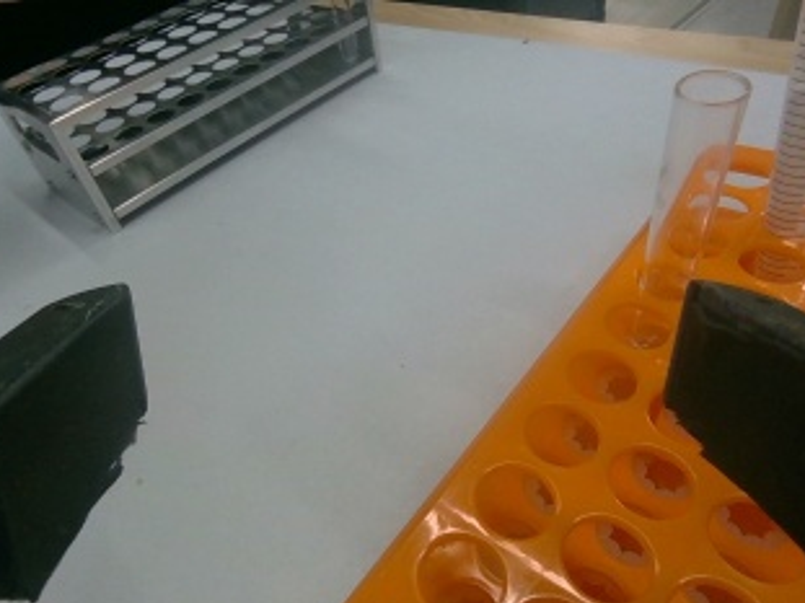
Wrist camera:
[INFO] breadth of the test tube at column 710, row 91 (inches): 0.5
[INFO] point-to-point distance the orange plastic rack at column 581, row 524–the test tube at column 710, row 91 (inches): 4.0
[INFO] distance from camera to the orange plastic rack at column 581, row 524 (inches): 5.0
